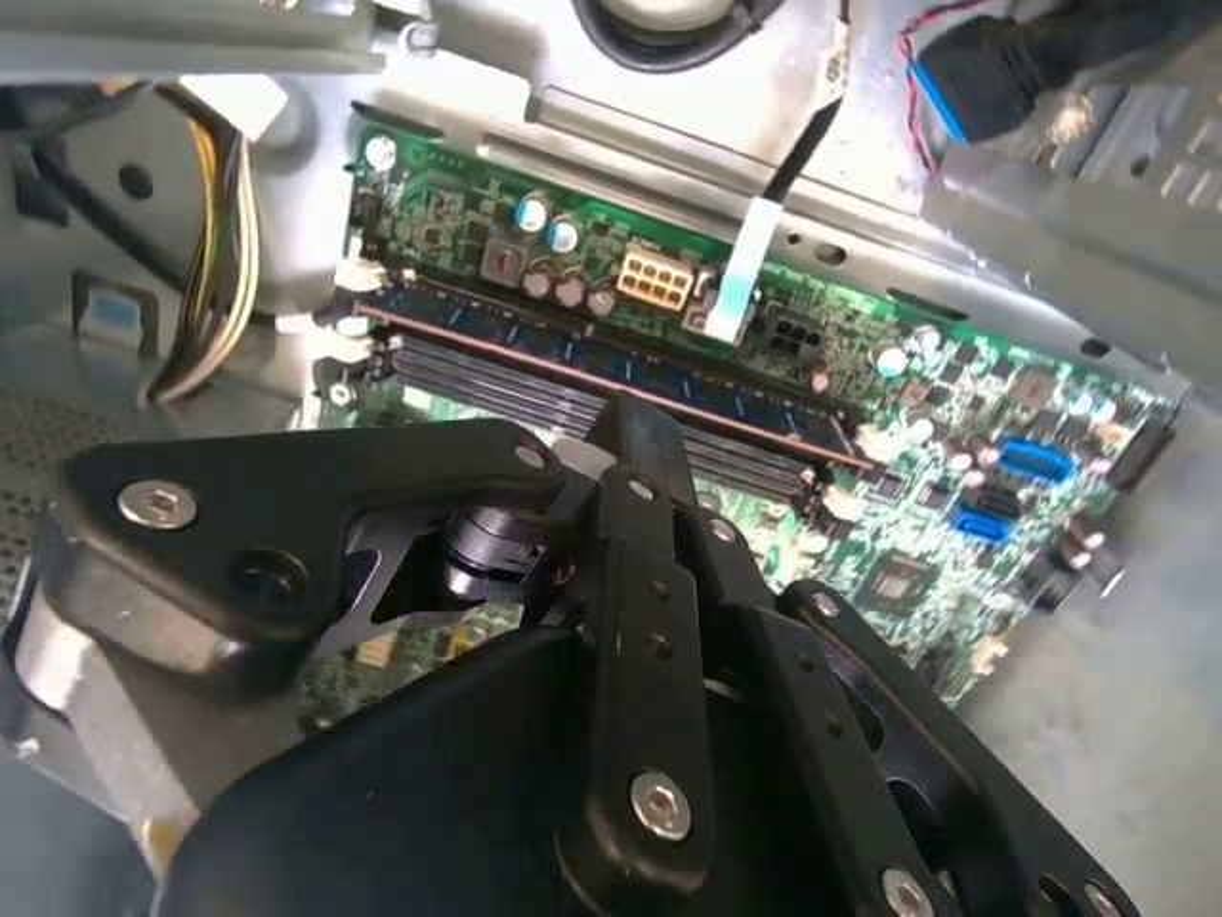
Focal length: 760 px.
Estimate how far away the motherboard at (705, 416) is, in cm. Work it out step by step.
Actual size ≈ 23.7 cm
Opposite edges: (354, 288), (1122, 568)
Size in the image = √((1122 − 354)² + (568 − 288)²) = 817 px
Distance from the camera = focal length × actual size ÷ size in the image = 760 × 23.7 ÷ 817 = 22.0 cm
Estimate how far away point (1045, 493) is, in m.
0.233
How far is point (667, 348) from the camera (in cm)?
21.4
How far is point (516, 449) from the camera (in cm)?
11.4
